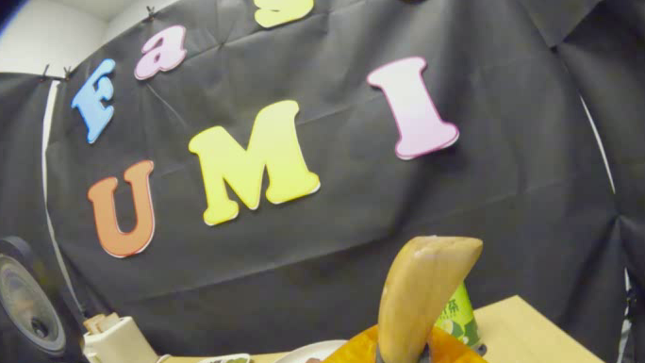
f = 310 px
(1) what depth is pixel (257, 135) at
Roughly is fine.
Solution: Approximately 85 cm.
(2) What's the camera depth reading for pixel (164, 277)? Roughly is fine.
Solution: Close to 79 cm.
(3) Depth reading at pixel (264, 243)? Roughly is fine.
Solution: It's 79 cm away.
